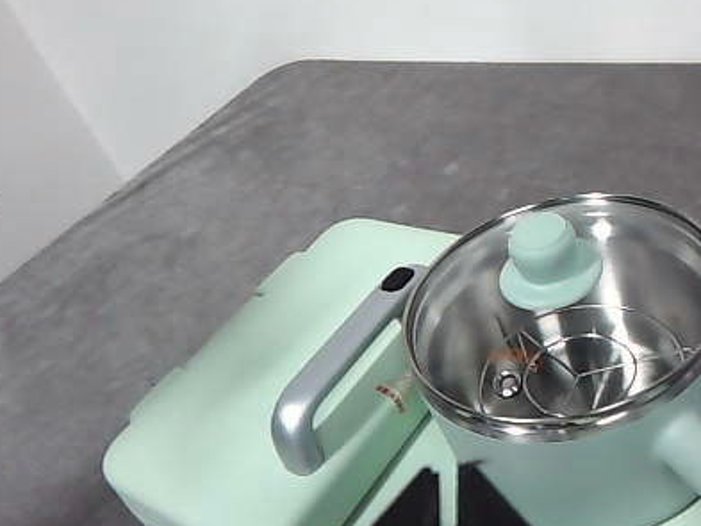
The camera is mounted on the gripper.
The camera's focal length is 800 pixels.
From this vantage point, how far off is the spot at 2,175?
=> Its depth is about 162.4 centimeters.
If I'm looking through this camera, how far away is the steamer at 573,346?
=> Close to 37.7 centimeters.
Give an estimate of the distance between the spot at 241,18 and the steamer at 573,346.
=> The distance is about 90.2 centimeters.
Depth of the spot at 241,18 from the viewer?
=> It's about 115.6 centimeters away.
Compute the depth of the spot at 619,61 in camera coordinates.
=> Estimated at 81.3 centimeters.
Estimate the camera's range to the spot at 350,323.
=> Roughly 44.8 centimeters from the viewpoint.
From where this photo was taken, how far away is the spot at 685,141?
=> About 67.0 centimeters from the camera.
need distance the spot at 239,327 to the spot at 245,471
=> Close to 13.0 centimeters.
